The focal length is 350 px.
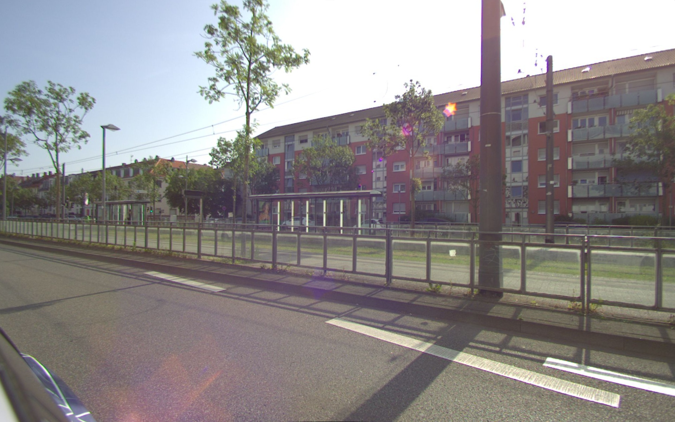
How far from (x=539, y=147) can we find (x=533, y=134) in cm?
135

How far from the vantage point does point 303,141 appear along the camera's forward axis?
53812 mm

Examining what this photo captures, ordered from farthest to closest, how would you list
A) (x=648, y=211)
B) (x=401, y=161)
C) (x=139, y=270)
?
(x=401, y=161) → (x=648, y=211) → (x=139, y=270)

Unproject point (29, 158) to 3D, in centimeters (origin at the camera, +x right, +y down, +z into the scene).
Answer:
(-2249, -374, 2600)

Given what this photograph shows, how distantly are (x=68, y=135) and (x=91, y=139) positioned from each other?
4.08 feet

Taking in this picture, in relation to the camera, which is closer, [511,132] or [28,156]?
[28,156]

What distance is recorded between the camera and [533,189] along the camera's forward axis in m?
35.6

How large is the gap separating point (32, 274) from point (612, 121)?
41564mm

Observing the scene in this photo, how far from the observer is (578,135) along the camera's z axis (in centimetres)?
3308

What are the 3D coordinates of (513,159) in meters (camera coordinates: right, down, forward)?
(19.08, -5.18, 36.85)

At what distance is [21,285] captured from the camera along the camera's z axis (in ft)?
24.5

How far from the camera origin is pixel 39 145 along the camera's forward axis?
18.1m

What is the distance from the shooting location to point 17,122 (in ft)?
56.0

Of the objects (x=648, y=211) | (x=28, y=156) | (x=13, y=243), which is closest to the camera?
(x=13, y=243)

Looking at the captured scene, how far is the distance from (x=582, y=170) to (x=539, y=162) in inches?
148

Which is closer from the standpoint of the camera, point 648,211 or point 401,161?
point 648,211

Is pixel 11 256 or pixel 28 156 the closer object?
pixel 11 256

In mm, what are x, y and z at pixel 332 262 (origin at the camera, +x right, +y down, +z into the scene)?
(4, 1293, 8875)

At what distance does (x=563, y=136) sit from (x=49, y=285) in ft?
131

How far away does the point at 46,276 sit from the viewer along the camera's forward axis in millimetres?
8466

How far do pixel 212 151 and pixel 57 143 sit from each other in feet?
30.7

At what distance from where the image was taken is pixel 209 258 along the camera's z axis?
9389mm

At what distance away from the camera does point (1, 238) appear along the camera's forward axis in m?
20.4
